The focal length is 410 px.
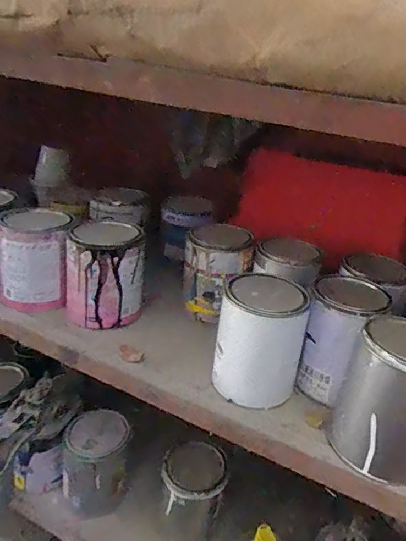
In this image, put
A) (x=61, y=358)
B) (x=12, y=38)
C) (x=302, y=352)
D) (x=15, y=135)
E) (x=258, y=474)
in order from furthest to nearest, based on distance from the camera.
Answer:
(x=15, y=135) > (x=258, y=474) > (x=61, y=358) > (x=302, y=352) > (x=12, y=38)

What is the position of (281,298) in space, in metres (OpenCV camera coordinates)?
(0.099, 0.032, 0.500)

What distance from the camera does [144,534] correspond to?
74.6 cm

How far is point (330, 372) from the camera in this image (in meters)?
0.495

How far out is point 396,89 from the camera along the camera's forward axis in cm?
27.6

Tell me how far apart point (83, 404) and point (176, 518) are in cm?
24.6

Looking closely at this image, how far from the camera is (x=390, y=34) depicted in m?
0.254

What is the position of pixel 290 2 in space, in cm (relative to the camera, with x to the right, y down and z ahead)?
(6.4, -19.6, 27.9)

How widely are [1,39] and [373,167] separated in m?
0.643

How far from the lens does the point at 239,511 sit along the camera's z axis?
0.721 metres

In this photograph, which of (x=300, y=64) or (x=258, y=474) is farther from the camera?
(x=258, y=474)

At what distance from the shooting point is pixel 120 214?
0.789m

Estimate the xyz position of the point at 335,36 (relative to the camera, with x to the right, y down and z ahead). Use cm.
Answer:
(9.5, -16.7, 27.2)

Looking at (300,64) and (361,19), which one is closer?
(361,19)

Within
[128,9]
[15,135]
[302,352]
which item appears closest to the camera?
[128,9]

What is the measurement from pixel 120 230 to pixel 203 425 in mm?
318

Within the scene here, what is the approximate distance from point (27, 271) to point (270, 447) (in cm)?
41.5

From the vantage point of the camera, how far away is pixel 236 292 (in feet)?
1.622

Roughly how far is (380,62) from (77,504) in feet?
2.635

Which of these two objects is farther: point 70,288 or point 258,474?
point 258,474

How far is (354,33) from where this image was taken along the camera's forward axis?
26.6cm

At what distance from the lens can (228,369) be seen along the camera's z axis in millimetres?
533

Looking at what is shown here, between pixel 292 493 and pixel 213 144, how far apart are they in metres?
0.654
